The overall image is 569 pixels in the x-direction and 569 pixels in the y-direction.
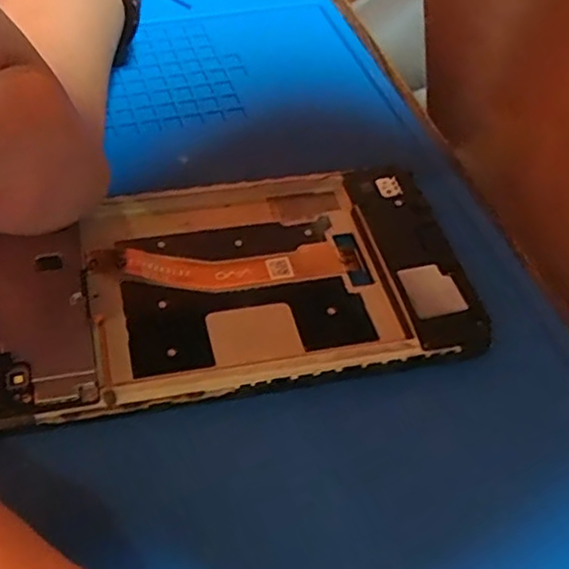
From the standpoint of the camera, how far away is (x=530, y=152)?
311 millimetres

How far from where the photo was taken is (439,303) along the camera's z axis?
7.07 inches

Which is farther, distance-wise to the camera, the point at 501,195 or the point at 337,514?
the point at 501,195

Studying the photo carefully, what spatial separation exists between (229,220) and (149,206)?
25 mm

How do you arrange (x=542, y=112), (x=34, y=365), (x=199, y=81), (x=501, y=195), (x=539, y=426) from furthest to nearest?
1. (x=501, y=195)
2. (x=542, y=112)
3. (x=199, y=81)
4. (x=539, y=426)
5. (x=34, y=365)

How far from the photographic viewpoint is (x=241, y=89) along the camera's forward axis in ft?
0.779

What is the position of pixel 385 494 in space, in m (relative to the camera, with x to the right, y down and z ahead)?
(0.023, 0.051, 0.158)

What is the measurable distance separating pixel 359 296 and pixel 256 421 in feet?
0.159

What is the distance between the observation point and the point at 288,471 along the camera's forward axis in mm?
155

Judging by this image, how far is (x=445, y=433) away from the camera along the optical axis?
0.557 feet

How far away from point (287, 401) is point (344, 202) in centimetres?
7.1

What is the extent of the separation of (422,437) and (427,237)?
59 millimetres

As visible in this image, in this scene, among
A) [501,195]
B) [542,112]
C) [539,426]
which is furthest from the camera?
[501,195]

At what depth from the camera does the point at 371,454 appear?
0.163 metres

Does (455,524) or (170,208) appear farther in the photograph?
(170,208)

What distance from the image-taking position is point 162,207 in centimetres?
19.1

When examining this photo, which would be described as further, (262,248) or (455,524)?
(262,248)

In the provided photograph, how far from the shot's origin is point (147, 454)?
0.150 metres

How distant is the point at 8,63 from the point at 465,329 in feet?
0.427

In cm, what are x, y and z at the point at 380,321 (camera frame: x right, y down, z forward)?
(2.5, 1.0, 18.0)

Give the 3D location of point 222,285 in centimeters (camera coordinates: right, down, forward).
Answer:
(-1.8, 0.0, 17.8)

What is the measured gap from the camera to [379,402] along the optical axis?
169 mm

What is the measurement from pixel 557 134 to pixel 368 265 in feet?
0.509
